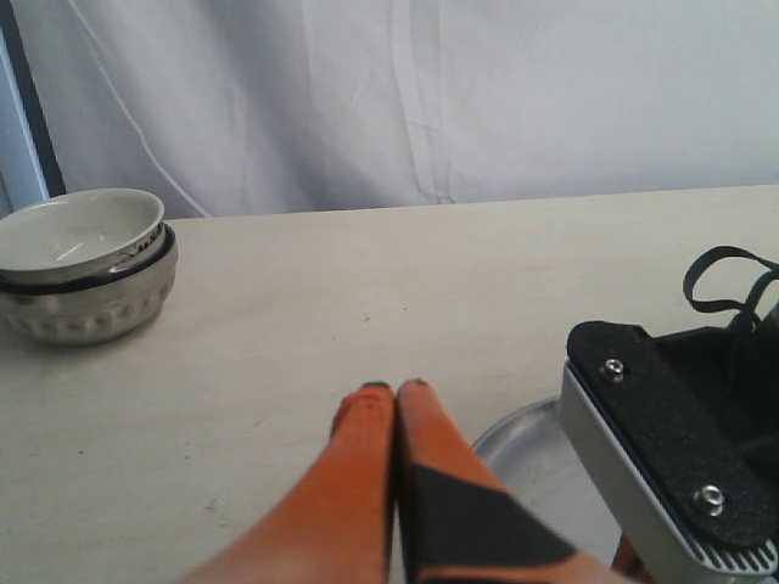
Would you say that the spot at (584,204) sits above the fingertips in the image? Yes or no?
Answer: Yes.
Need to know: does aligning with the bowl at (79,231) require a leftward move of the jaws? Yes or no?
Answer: Yes.
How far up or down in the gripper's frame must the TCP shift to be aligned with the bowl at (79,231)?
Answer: 7.4 cm down.
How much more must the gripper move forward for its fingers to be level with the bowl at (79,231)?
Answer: Around 36.4 cm.
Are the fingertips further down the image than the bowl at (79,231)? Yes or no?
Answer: Yes.
